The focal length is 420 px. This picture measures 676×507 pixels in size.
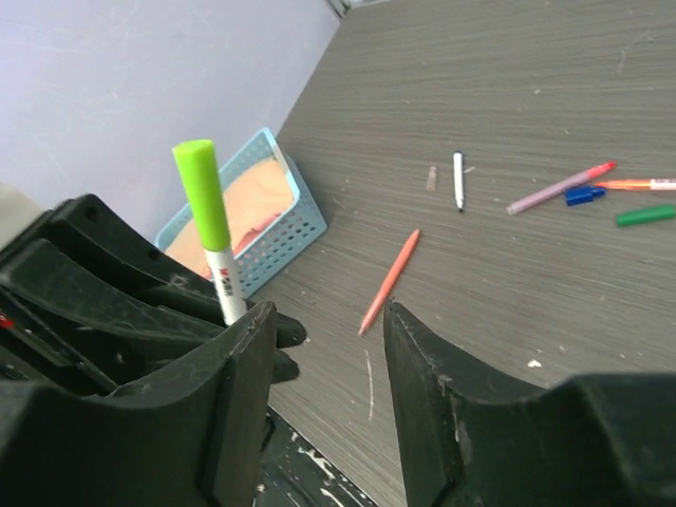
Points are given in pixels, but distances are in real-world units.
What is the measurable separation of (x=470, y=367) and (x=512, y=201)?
409 mm

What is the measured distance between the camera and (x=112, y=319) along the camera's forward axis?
16.6cm

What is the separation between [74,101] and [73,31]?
0.322 ft

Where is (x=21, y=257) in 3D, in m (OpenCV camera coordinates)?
(-0.119, 0.000, 0.156)

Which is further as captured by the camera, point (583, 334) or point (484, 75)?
point (484, 75)

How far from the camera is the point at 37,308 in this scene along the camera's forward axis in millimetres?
159

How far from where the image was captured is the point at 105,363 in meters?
0.18

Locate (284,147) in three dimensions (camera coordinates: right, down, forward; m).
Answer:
(-0.088, -0.205, 0.766)

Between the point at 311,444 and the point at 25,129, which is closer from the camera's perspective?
the point at 311,444

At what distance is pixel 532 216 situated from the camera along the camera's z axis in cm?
42.9

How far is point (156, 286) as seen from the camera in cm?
19.1

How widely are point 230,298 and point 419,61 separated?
0.59 m

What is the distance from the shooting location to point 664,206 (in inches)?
13.86

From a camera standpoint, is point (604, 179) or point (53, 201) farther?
point (53, 201)

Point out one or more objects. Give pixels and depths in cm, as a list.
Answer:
- all-orange pen (390, 279): 49.5 cm
- blue basket (265, 226): 55.9 cm

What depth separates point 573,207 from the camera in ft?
1.34

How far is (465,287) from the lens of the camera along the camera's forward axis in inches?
17.43

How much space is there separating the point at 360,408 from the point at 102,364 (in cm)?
33.3
